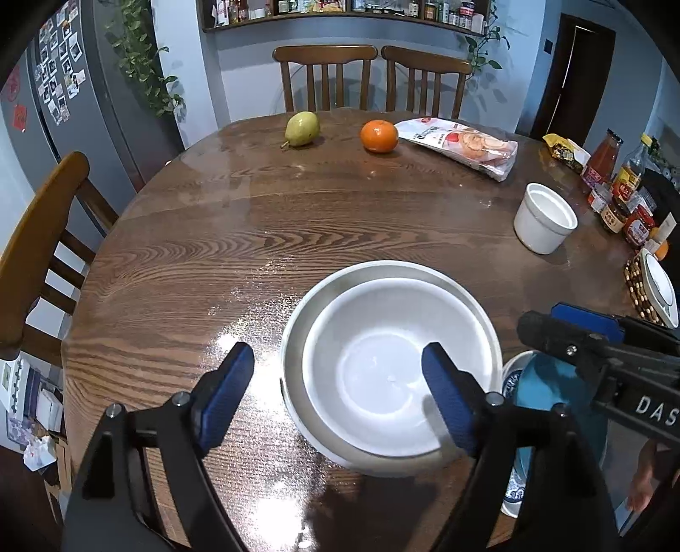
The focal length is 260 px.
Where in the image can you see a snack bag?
(463,145)

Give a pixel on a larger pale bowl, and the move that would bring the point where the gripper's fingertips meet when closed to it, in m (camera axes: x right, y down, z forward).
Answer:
(298, 331), offset (-0.027, -0.001, 0.029)

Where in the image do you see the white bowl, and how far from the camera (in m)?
(391, 374), 0.188 m

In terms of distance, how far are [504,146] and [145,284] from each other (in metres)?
0.55

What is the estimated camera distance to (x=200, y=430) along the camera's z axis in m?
0.06

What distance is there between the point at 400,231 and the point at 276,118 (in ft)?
1.40

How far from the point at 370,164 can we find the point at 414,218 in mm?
128

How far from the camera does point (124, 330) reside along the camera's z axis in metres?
0.21

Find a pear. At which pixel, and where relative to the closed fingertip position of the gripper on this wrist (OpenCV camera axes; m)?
[302, 128], offset (-0.063, -0.276, 0.236)

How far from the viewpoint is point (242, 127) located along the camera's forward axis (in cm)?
47.4

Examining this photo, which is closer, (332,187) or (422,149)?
(332,187)

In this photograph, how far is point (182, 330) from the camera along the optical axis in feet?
0.69

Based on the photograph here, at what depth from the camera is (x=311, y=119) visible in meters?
0.37

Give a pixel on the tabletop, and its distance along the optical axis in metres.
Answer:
(264,238), 0.276 metres

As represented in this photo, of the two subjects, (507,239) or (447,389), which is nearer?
(447,389)

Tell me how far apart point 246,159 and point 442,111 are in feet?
4.07

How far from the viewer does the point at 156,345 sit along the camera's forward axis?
0.654 feet

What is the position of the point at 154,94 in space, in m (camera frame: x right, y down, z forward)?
(-0.837, -0.820, 0.711)

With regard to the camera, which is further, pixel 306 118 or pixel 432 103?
pixel 432 103

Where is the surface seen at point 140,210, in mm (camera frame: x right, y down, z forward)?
(-326, -109, 319)

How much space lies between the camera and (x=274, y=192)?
1.063 feet

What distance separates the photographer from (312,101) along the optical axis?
38.09 inches
